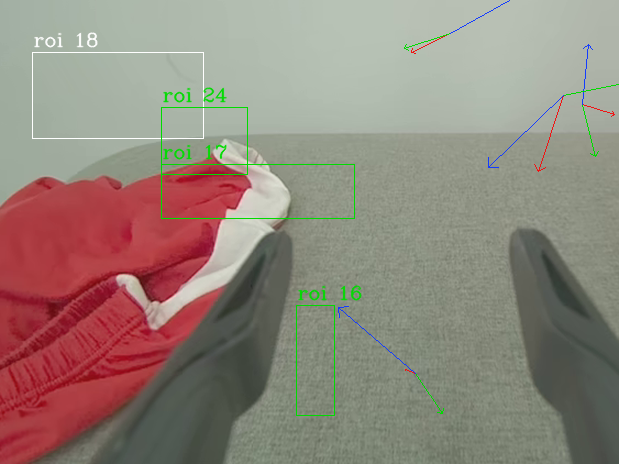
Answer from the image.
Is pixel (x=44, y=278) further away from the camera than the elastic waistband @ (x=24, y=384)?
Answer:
yes
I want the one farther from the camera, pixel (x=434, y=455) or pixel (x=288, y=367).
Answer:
pixel (x=288, y=367)
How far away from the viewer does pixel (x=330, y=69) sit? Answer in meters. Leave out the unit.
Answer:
0.625
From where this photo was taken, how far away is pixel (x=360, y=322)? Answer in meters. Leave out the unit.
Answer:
0.262
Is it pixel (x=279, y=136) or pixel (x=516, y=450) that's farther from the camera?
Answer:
pixel (x=279, y=136)
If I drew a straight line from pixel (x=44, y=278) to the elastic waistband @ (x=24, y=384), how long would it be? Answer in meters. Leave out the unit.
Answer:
0.058
